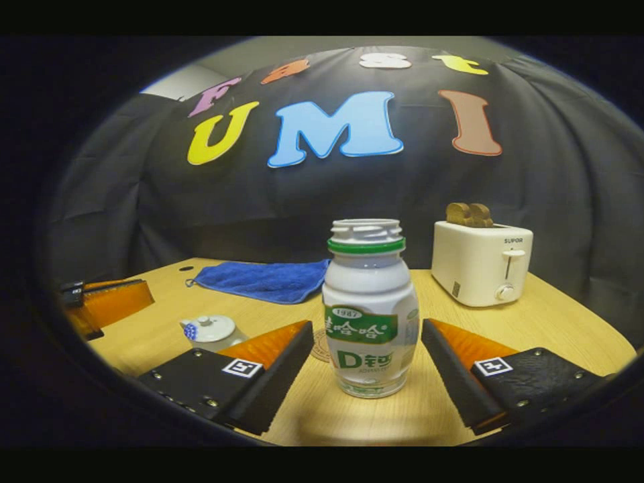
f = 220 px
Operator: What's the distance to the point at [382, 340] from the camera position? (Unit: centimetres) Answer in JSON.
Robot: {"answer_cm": 11.1}
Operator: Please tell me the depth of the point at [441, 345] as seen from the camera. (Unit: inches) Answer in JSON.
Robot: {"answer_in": 3.6}
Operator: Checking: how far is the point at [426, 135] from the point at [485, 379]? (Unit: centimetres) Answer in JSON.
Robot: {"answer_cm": 55.9}
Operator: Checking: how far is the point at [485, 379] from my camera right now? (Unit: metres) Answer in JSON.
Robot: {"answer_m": 0.049}
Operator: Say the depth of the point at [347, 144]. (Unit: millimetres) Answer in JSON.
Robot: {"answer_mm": 509}
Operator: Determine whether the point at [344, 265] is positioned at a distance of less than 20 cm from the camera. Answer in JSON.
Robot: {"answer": true}
